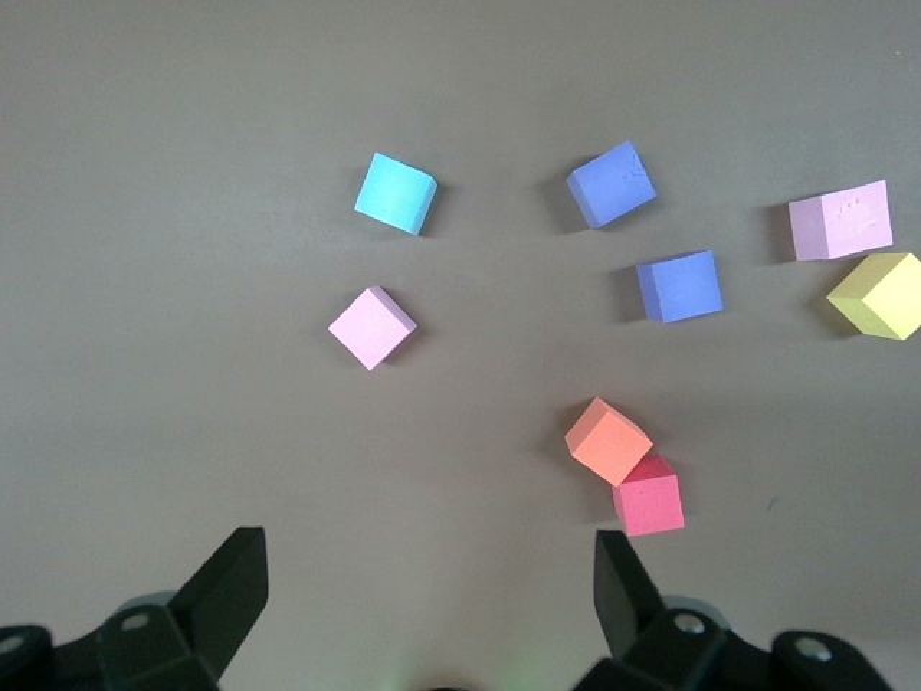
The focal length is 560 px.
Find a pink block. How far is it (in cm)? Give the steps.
Pixel: (371, 327)
Endpoints: (351, 305), (394, 348)
Size in pixels = sqrt((394 - 351)**2 + (348 - 305)**2) = 61 px
Actual size ~ 6.1 cm
Depth = focal length * actual size / size in pixels = 560 * 6.1 / 61 = 56.0 cm
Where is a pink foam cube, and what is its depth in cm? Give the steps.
Pixel: (836, 223)
Endpoints: (834, 192), (848, 254)
Size in pixels = sqrt((848 - 834)**2 + (254 - 192)**2) = 64 px
Actual size ~ 6.1 cm
Depth = focal length * actual size / size in pixels = 560 * 6.1 / 64 = 53.4 cm
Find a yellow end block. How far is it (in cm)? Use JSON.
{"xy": [881, 294], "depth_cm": 53.9}
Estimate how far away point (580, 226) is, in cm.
60.4
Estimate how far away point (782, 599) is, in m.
0.659
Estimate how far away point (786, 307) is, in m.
0.607
